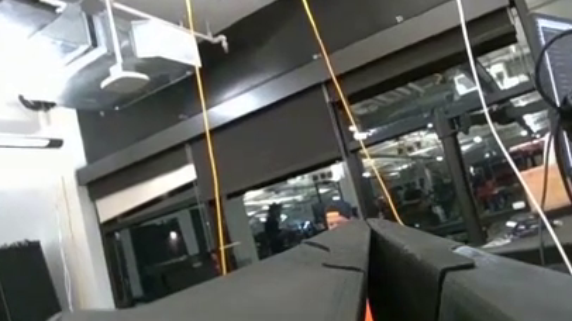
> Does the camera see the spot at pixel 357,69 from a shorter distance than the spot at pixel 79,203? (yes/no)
Yes.
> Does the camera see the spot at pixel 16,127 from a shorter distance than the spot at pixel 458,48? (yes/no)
No.
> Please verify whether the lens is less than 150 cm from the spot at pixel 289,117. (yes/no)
No.
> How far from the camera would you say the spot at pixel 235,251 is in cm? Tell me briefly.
Depth: 305 cm.
